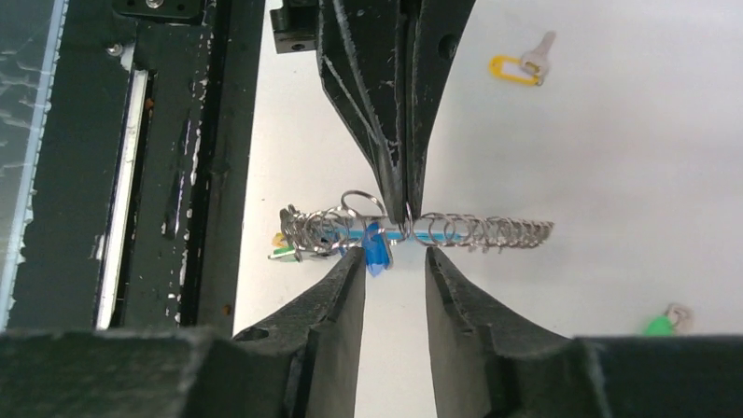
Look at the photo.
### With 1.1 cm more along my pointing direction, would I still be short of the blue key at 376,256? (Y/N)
Y

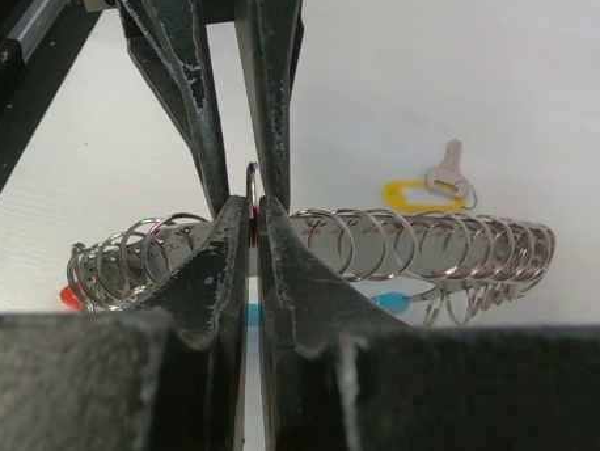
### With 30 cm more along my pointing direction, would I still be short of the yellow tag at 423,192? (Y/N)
N

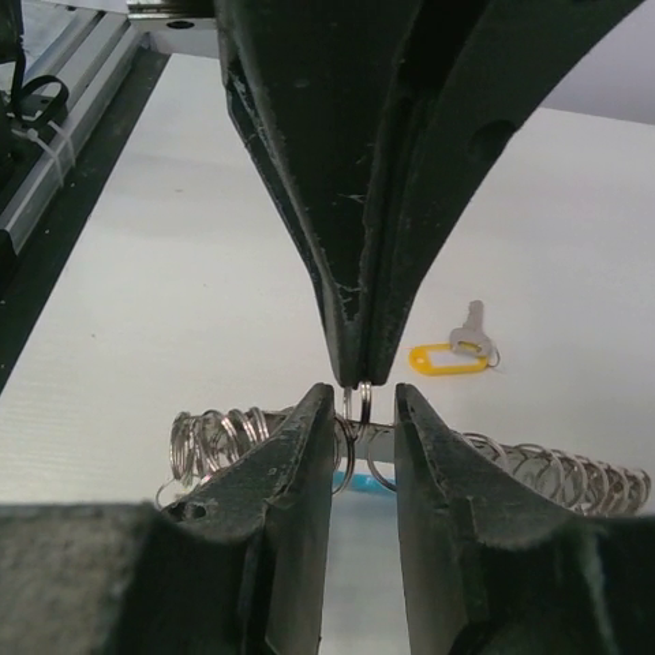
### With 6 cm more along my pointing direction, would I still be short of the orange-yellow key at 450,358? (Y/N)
Y

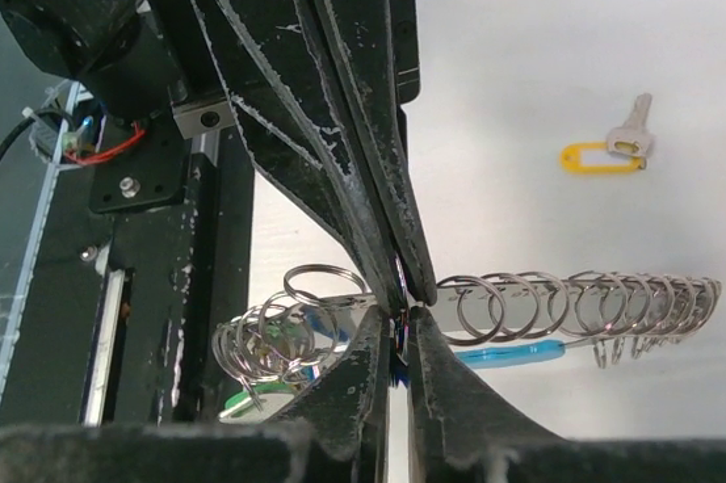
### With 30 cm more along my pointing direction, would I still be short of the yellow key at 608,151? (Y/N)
N

